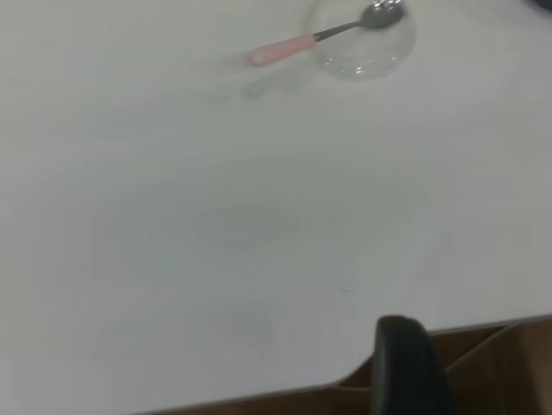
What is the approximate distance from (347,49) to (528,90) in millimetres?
142

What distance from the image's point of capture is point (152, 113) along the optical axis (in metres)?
0.527

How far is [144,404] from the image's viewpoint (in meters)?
0.448

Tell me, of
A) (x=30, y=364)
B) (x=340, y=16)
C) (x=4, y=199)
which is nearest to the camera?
(x=30, y=364)

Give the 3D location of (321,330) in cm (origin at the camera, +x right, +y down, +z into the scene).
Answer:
(3.1, 8.4, 46.5)

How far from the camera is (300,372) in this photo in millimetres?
455

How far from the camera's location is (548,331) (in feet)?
4.108

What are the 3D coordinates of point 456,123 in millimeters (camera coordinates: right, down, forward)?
(137, -64, 523)

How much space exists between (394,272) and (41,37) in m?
0.340

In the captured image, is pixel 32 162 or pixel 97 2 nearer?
pixel 32 162

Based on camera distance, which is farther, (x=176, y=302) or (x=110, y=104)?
(x=110, y=104)

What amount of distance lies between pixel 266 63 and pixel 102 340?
248 mm

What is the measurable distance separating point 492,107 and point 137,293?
0.302m

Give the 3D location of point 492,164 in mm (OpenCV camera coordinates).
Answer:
(161, -32, 510)

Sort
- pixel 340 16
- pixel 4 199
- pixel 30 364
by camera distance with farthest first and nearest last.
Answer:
pixel 340 16 > pixel 4 199 > pixel 30 364

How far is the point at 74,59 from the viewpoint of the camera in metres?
0.545

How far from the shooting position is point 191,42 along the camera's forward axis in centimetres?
55.1

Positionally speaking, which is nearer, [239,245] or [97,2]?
[239,245]

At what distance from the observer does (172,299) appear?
1.551 feet

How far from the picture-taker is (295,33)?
553 millimetres

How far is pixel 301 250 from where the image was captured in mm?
486

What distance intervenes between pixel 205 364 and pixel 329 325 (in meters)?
0.088

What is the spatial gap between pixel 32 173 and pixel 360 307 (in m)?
0.262
